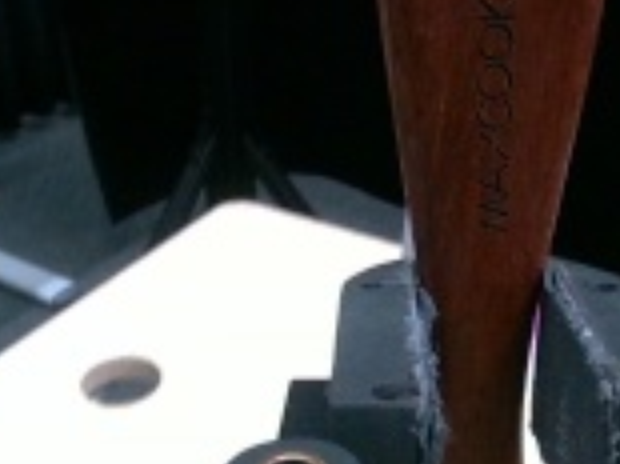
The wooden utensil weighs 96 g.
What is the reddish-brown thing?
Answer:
It is a wooden utensil, seen by its tapered handle engraved with "MAXCOOK".
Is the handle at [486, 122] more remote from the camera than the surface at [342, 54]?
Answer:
Nope
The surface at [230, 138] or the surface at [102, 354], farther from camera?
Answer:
The surface at [230, 138]
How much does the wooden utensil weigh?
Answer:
The wooden utensil weighs 96 g.
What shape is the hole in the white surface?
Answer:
The hole is round.
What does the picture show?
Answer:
A brown wooden utensil marked "MAXCOOK" is held between dark grey gripper jaws above a white surface with a hole in it, against a dark background.
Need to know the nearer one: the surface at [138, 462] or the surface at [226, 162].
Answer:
The surface at [138, 462]
